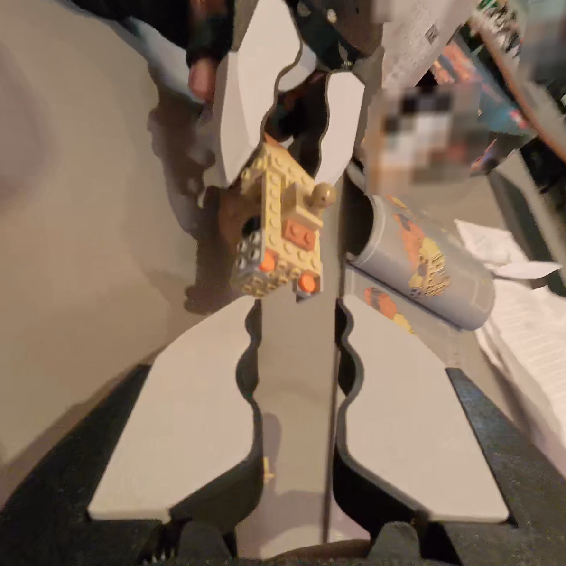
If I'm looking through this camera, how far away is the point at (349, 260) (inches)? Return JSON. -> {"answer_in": 11.1}
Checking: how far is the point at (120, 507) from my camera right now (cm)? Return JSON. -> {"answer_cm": 6.0}
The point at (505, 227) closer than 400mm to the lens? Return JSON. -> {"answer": false}
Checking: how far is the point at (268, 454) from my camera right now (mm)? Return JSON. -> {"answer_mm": 174}
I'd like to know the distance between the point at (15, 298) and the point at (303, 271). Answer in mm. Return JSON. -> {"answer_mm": 117}
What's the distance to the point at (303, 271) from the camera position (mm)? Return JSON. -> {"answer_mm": 167}
